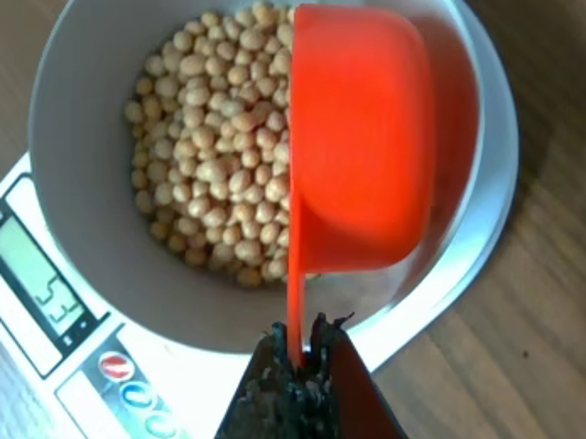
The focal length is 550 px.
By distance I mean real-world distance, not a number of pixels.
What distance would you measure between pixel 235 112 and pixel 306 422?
4.49 inches

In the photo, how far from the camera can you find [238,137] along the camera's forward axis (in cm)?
16.8

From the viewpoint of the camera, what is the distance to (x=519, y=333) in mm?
204

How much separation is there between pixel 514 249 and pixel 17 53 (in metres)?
0.229

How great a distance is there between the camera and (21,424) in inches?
9.68

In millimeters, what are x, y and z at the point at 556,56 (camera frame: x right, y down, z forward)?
(98, -61, 200)

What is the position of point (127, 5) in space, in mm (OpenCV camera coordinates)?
(-49, -63, 158)

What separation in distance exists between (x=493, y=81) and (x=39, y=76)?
5.29 inches

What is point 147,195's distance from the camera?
0.178 metres

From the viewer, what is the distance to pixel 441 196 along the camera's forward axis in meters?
0.136

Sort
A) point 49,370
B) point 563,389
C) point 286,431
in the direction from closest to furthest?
point 286,431 → point 563,389 → point 49,370

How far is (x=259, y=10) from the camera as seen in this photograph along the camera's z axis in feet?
0.558

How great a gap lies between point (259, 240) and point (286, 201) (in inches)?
0.60

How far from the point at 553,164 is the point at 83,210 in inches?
6.43

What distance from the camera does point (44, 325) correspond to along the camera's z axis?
8.84 inches

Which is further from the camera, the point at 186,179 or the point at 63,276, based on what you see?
the point at 63,276

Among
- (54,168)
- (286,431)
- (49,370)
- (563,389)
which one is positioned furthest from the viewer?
(49,370)

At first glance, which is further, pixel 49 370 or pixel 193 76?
pixel 49 370

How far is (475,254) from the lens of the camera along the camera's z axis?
172 mm

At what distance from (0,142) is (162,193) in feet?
0.399

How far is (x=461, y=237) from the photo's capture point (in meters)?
0.171

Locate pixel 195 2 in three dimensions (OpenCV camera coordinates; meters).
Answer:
(-0.031, -0.069, 0.168)
